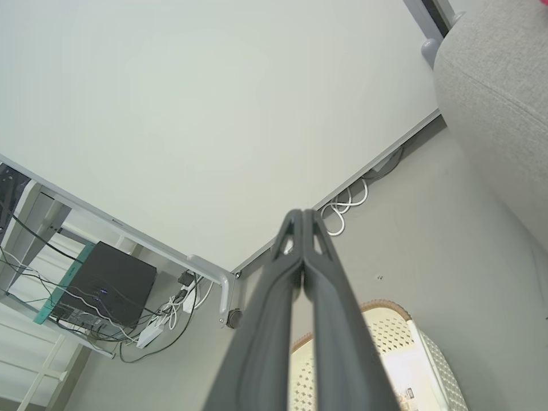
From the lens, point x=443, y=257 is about 54cm away.
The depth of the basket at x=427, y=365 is 32cm.
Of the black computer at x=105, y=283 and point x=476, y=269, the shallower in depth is point x=476, y=269.
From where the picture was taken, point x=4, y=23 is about 59cm away.
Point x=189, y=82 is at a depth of 66cm.
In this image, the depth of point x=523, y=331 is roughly 37cm.
